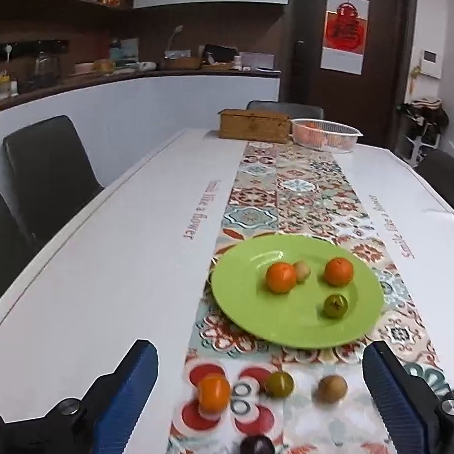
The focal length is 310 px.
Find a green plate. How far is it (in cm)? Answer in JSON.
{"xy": [293, 320], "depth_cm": 35.9}
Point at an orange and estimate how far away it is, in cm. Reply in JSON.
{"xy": [282, 277], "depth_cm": 38.2}
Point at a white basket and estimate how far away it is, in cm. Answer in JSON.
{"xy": [318, 135], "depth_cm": 101.1}
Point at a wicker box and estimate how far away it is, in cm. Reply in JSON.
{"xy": [242, 125], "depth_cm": 105.8}
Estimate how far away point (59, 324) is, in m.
0.322
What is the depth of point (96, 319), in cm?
33.9
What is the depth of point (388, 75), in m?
2.077
